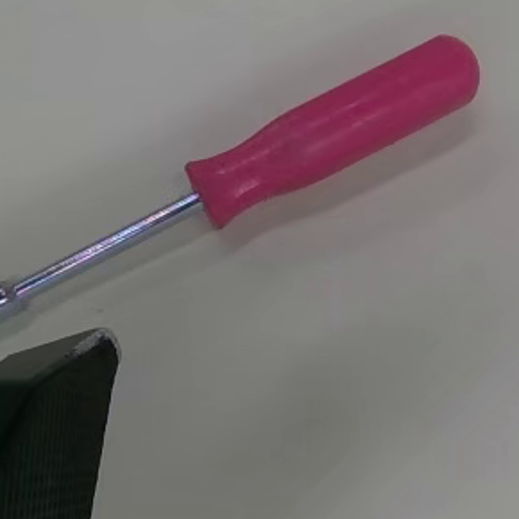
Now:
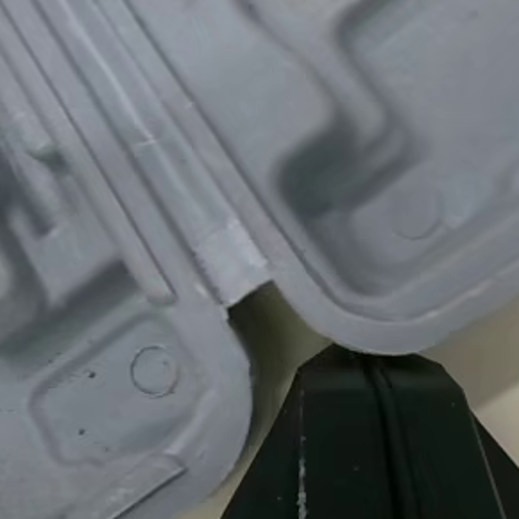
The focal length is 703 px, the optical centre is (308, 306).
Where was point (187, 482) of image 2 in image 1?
out of view
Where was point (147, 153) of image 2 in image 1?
out of view
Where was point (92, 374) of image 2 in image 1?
out of view
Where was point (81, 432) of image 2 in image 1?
out of view
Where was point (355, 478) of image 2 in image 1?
on the gripper
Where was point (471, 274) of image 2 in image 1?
out of view
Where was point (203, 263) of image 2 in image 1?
out of view
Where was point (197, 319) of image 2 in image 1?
out of view
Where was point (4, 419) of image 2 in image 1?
out of view
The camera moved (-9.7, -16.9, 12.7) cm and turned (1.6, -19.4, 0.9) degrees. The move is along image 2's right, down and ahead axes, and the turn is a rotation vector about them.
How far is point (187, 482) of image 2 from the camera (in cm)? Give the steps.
In image 1: out of view, so can't triangulate
Estimated depth ≈ 8.7 cm
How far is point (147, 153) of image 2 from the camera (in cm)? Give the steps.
In image 1: out of view, so can't triangulate
Estimated depth ≈ 9.7 cm
